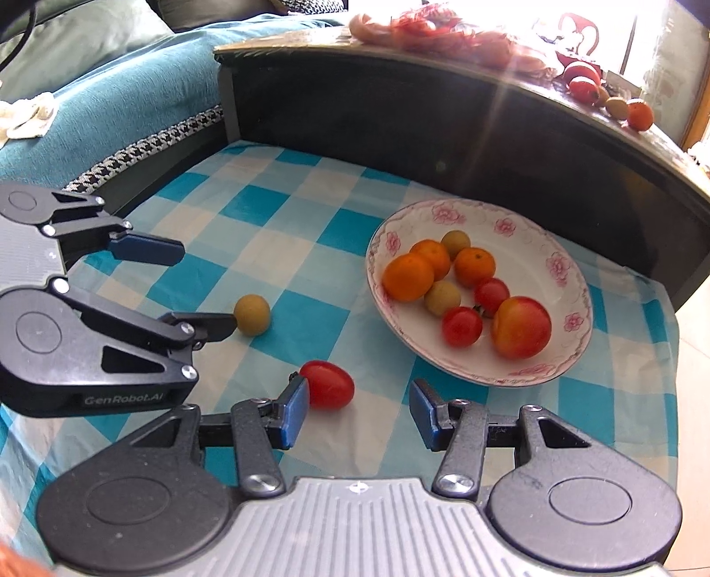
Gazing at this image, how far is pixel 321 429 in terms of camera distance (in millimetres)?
188

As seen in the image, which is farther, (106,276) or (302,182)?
(302,182)

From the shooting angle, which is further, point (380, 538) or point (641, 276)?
point (641, 276)

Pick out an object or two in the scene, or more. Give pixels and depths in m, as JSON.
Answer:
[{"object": "glossy oval red tomato", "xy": [327, 384], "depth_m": 0.182}]

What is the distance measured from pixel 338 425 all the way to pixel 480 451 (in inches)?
5.26

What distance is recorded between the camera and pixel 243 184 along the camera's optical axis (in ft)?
1.072

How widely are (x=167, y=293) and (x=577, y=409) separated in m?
0.327

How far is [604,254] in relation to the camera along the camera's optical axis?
281 mm

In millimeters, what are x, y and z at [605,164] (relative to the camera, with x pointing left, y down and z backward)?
(-223, -129, -215)

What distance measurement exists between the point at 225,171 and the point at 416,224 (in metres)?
0.236

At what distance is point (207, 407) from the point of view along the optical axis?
19.0cm

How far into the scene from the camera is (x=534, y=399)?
0.198m

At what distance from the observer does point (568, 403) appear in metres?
0.194

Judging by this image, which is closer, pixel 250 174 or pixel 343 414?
pixel 343 414

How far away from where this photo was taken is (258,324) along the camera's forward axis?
8.42 inches

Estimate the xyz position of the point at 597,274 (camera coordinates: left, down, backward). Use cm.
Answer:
(-24.2, -3.4, -26.9)

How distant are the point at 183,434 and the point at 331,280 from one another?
0.645 ft

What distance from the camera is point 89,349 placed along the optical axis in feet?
0.278
